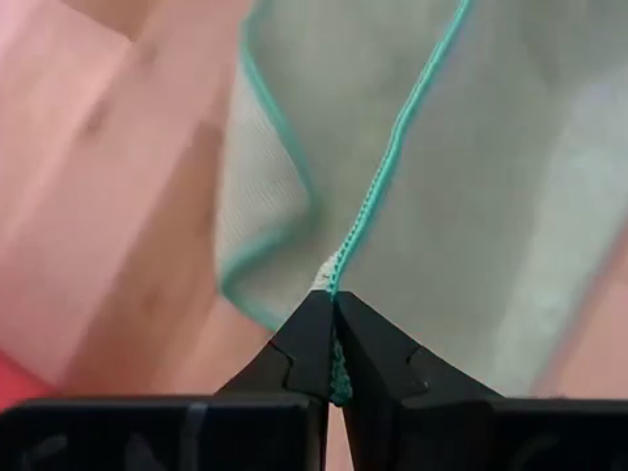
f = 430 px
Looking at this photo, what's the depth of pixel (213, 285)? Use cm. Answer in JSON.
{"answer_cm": 19.3}

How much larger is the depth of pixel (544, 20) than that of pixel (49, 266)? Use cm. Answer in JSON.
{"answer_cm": 7.3}

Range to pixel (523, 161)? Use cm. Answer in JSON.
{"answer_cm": 23.8}

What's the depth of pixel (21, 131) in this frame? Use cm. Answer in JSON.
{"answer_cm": 18.1}

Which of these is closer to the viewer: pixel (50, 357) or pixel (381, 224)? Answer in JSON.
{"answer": "pixel (50, 357)"}

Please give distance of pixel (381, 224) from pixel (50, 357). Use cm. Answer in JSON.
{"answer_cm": 16.2}

